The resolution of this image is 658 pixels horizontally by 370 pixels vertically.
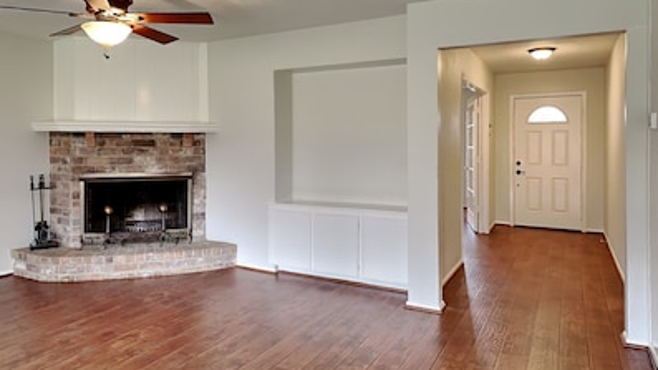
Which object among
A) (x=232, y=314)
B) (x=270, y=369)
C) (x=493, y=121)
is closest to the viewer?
(x=270, y=369)

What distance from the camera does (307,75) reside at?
5161 millimetres

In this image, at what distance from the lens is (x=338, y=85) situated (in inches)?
198

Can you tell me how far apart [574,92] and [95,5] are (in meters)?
6.72

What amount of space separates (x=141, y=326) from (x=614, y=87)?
5197 mm

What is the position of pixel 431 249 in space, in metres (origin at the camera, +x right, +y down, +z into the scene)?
(0.82, 0.51, 3.97)

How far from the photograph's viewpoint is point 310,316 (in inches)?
152

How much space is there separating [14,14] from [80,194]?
76.9 inches

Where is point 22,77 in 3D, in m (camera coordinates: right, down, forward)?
(-3.23, -1.14, 4.78)

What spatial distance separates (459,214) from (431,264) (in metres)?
1.46

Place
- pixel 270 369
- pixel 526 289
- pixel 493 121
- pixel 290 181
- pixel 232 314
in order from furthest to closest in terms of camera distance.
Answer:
pixel 493 121 → pixel 290 181 → pixel 526 289 → pixel 232 314 → pixel 270 369

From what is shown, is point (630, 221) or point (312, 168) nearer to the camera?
point (630, 221)

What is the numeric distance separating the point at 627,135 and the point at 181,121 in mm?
4265

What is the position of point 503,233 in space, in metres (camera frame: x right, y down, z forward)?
(2.54, 0.68, 7.26)

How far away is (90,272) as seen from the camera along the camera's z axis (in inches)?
186

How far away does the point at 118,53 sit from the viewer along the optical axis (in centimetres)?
507

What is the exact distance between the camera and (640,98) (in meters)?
3.23

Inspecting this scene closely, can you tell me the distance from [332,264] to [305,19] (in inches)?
94.1

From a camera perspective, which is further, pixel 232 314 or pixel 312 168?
pixel 312 168

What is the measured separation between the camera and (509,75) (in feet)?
25.1

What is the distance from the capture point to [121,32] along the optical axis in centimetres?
286

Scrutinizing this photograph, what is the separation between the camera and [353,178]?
5.07m
